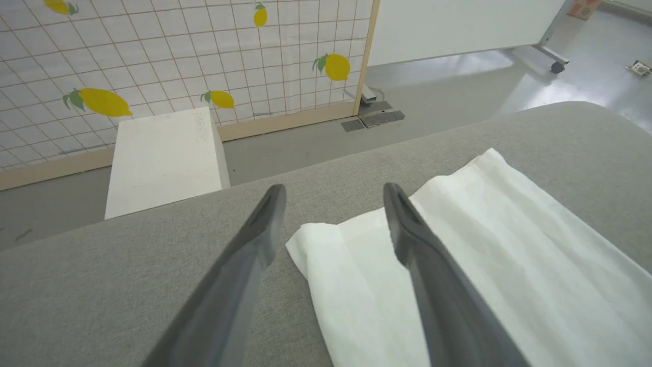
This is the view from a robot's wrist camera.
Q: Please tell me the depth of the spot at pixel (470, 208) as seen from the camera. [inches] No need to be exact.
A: Approximately 10 in.
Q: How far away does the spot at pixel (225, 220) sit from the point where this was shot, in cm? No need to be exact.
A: Looks like 25 cm.
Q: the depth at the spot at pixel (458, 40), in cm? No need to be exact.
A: About 105 cm.
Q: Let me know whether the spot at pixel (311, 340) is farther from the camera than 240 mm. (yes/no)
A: No.
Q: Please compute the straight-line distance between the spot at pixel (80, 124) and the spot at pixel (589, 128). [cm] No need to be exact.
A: My estimate is 105 cm.
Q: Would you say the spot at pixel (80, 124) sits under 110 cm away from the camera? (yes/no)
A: Yes.
